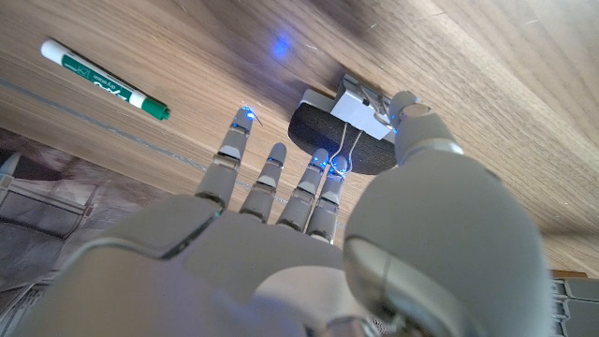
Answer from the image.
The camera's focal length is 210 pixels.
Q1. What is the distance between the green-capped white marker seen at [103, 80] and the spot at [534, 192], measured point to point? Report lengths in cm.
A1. 49.3 cm

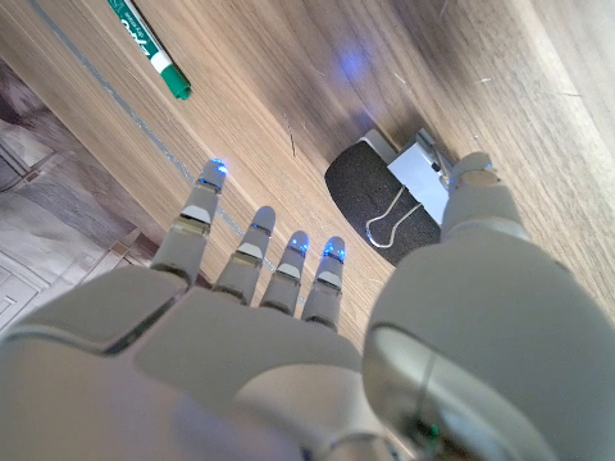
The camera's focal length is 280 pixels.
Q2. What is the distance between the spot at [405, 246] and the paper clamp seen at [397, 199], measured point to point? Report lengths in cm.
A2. 3.9 cm

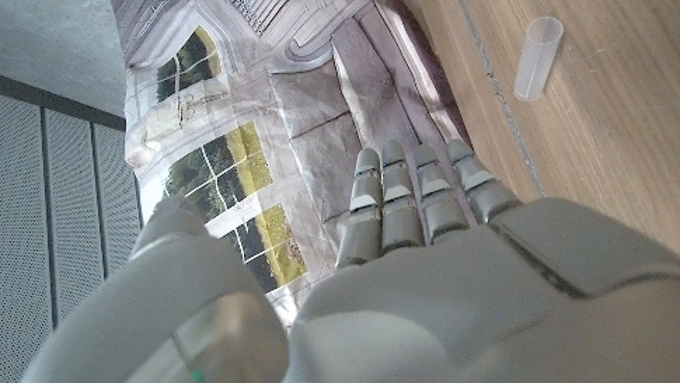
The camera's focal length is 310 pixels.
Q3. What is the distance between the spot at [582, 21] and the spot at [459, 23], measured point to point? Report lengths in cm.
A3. 28.0 cm

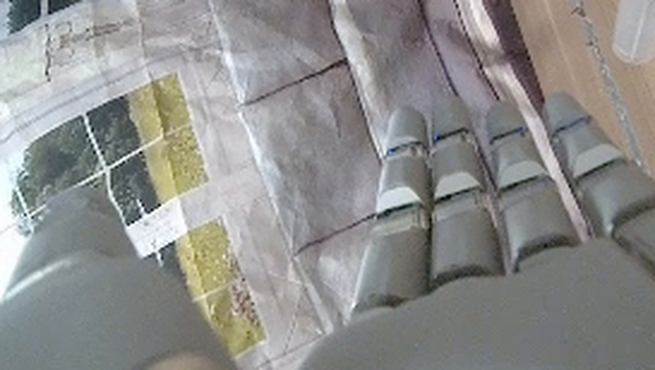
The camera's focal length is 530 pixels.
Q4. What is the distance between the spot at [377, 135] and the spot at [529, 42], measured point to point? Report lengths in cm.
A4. 21.7 cm

